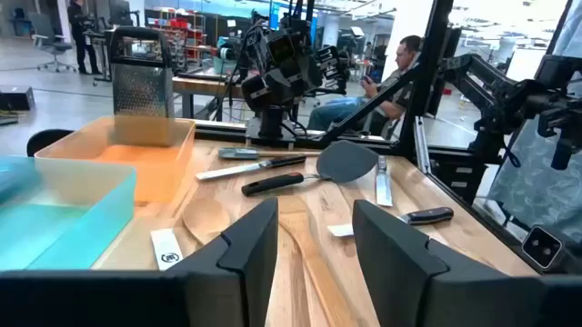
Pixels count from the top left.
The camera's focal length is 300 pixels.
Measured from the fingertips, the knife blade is 10.9 inches away.
